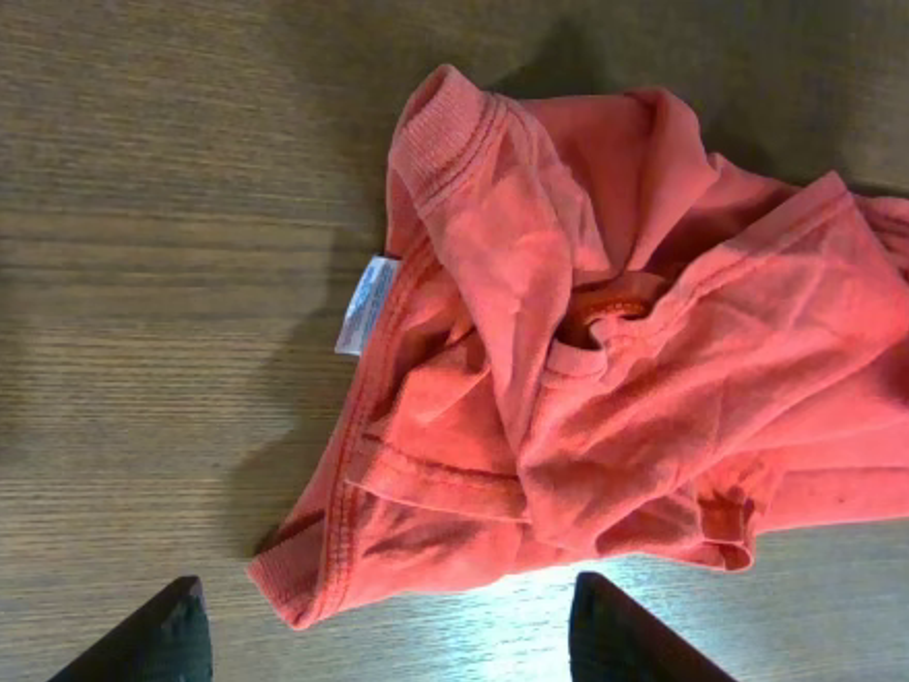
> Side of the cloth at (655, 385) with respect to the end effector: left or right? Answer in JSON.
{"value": "right"}
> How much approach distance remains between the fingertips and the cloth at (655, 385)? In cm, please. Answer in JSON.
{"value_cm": 12.3}
